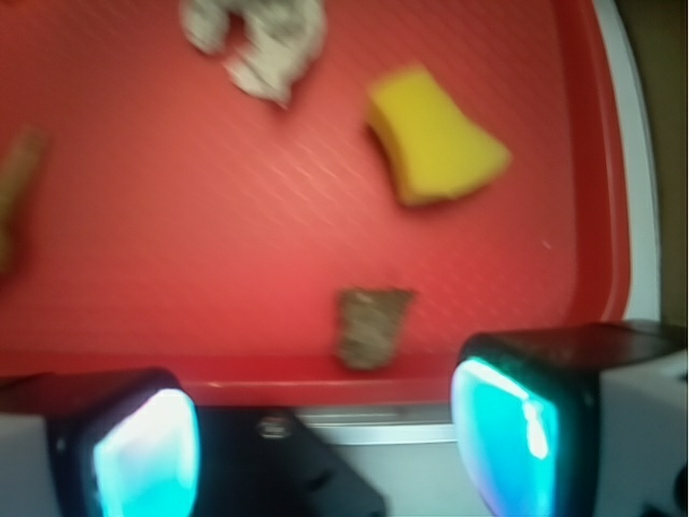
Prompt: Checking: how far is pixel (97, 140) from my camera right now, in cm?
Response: 17.2

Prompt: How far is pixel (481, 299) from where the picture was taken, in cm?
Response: 18.0

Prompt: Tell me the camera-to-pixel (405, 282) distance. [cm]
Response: 17.7

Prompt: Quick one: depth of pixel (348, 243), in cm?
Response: 17.8

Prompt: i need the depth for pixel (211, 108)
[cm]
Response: 17.7

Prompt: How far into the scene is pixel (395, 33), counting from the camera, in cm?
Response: 18.5

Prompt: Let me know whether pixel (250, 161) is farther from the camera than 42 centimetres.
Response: No

